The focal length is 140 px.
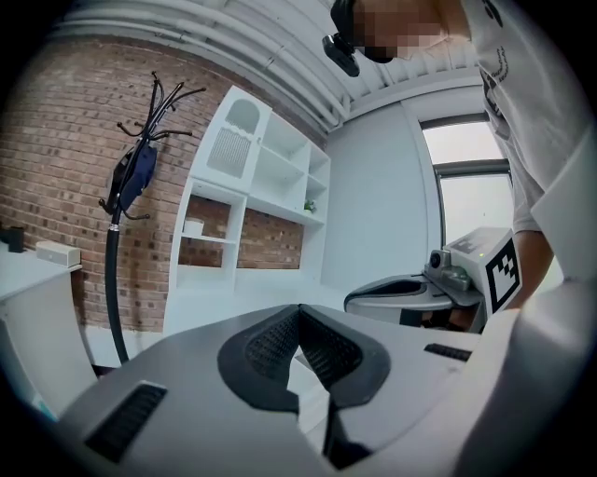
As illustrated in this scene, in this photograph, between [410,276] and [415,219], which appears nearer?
[410,276]

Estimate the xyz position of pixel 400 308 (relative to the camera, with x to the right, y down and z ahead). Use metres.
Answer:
(0.094, 0.066, 0.100)

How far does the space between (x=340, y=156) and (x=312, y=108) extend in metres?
0.662

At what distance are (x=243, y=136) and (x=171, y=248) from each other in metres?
0.783

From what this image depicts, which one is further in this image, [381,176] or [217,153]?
[381,176]

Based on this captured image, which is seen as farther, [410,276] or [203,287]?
[203,287]

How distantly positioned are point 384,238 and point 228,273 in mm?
1242

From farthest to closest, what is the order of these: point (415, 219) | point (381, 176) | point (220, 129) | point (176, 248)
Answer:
point (381, 176) → point (415, 219) → point (220, 129) → point (176, 248)

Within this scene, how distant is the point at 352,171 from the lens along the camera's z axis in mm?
1445

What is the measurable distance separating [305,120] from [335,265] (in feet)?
5.843

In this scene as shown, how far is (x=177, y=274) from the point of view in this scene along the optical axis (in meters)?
0.637

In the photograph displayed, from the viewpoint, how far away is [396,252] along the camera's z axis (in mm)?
1040

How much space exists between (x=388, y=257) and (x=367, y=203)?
0.554 meters

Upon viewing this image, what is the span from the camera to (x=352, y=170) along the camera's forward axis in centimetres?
144.3

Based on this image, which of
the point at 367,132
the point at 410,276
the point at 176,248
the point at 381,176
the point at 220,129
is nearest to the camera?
the point at 410,276

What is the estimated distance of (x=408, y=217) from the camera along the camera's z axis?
3.310 ft

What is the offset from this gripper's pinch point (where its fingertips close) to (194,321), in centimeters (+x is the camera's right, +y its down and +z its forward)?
(-31.4, 21.2, 22.7)

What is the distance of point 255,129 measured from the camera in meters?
0.709

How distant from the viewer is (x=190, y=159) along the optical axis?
74.5 cm

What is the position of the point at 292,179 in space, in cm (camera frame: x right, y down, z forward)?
(-2.1, -45.6, 111.0)

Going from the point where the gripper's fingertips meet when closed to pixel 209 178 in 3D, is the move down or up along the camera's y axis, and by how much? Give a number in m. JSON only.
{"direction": "up", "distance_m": 0.313}

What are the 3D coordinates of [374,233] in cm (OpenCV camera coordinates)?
(73.1, -1.5, 120.3)

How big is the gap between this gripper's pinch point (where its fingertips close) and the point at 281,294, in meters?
0.702

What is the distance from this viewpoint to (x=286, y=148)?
1.169 m

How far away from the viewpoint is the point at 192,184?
0.527 metres

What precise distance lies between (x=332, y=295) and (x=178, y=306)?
2.667 ft

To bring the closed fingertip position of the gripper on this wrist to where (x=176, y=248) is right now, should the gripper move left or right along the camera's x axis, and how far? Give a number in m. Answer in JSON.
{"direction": "left", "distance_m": 0.499}
